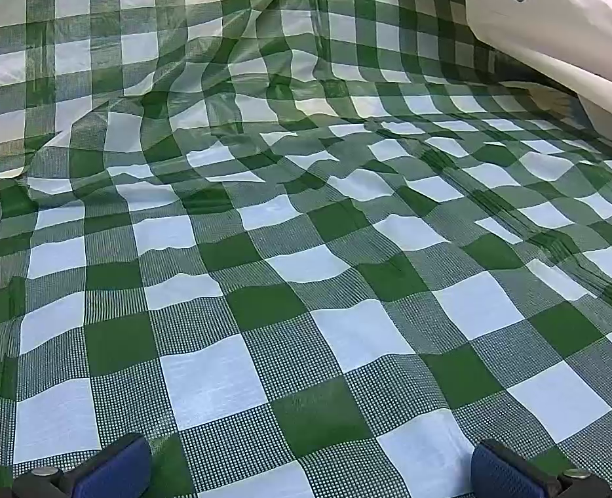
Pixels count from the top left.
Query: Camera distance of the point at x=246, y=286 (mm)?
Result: It's 209 mm away.
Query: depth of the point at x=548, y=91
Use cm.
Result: It's about 55.3 cm away.
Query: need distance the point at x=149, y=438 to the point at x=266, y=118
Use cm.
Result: My estimate is 30.9 cm.
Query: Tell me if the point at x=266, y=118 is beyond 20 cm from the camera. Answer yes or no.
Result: Yes.
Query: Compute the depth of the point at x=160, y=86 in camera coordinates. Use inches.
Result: 15.1 in, roughly.
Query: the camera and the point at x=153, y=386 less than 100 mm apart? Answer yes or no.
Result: No.
